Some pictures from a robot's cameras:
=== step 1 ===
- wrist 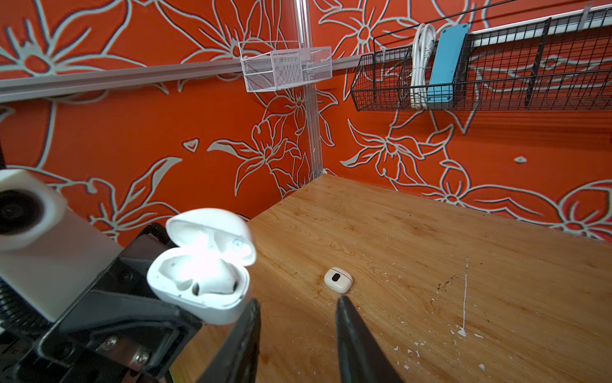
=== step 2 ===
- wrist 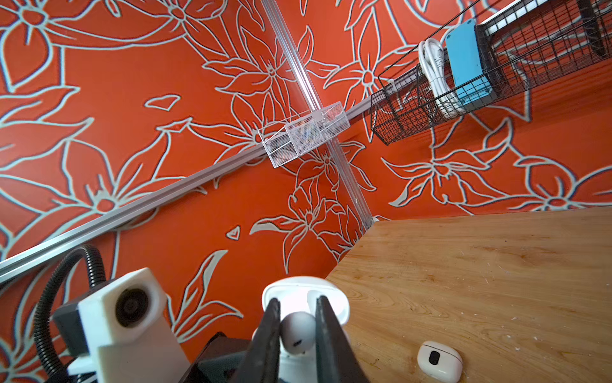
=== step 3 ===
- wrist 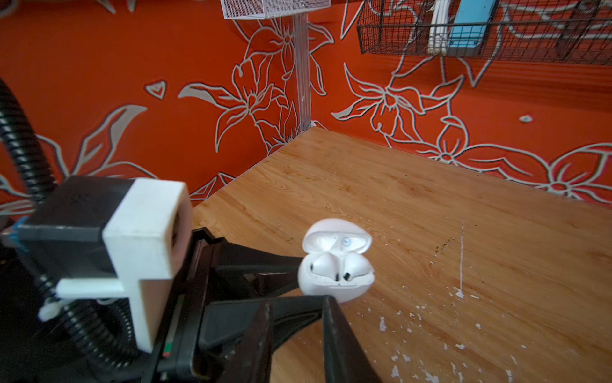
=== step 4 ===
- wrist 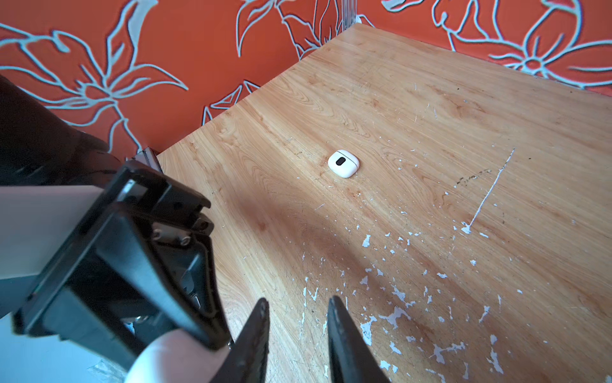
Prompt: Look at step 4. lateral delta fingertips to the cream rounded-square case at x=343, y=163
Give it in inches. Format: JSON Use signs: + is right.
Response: {"right_in": 3.3}

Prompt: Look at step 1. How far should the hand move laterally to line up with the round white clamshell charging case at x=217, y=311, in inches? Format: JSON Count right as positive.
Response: {"right_in": -1.4}

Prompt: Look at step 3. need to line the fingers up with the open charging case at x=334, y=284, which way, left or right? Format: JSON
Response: {"value": "right"}

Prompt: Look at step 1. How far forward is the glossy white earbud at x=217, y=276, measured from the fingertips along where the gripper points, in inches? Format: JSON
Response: {"value_in": 0.3}

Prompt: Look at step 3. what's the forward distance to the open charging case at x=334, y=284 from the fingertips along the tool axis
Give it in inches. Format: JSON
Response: {"value_in": 1.1}

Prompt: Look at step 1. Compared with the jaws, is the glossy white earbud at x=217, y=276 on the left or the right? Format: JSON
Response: {"value": "left"}

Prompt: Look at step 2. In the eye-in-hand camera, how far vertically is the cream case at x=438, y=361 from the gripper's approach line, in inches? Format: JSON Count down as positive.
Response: {"down_in": 10.0}

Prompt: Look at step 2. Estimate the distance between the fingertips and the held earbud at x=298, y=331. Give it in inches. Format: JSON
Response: {"value_in": 0.3}

